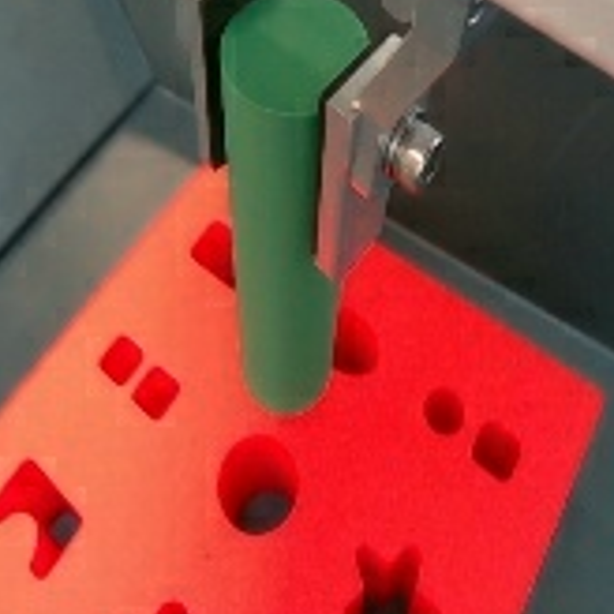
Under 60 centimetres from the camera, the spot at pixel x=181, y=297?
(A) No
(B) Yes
B
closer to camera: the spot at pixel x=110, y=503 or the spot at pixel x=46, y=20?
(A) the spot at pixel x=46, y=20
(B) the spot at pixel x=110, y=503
B
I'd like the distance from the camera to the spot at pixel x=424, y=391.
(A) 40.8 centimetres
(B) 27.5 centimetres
B
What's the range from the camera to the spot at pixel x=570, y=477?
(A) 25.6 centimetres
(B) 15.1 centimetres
A
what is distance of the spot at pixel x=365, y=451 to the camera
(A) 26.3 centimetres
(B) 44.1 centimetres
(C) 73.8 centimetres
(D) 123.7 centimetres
A
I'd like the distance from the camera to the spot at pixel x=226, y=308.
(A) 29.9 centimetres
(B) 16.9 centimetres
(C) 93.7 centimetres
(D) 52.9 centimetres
A
